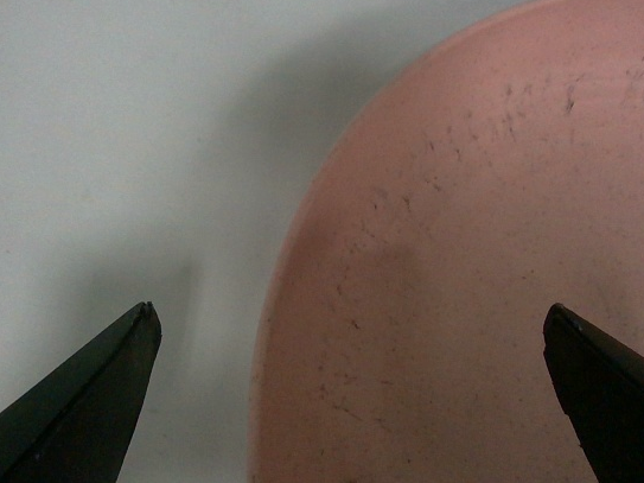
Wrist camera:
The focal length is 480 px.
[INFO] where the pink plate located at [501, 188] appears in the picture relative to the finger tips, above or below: above
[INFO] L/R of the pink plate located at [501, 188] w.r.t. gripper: right
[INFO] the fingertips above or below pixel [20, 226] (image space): below
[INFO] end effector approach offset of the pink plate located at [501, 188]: 4.4 centimeters
